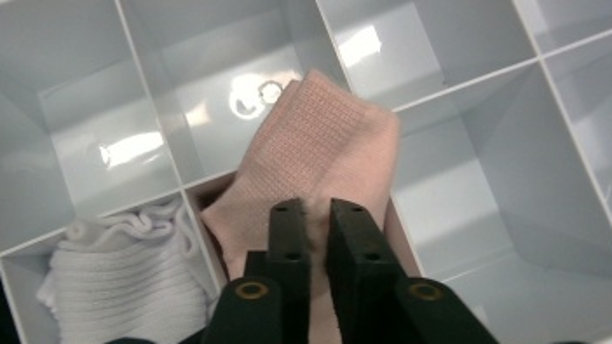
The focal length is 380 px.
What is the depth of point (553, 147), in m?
0.13
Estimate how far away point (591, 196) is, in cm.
12.0
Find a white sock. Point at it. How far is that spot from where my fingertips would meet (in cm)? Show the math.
Where the fingertips would meet: at (311, 235), depth ~ 11.4 cm
White sock: at (122, 269), depth ~ 12.1 cm
Ahead = object depth - fingertip depth = 12.1 - 11.4 = 0.7 cm
Right of the fingertips ~ -6.0 cm
Down from the fingertips ~ 1.2 cm
Straight-line distance = sqrt(ahead**2 + right**2 + down**2) = sqrt(0.7**2 + (-6.0)**2 + 1.2**2) = 6.2 cm
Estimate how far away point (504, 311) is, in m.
0.14
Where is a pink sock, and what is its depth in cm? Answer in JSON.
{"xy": [319, 149], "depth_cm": 9.4}
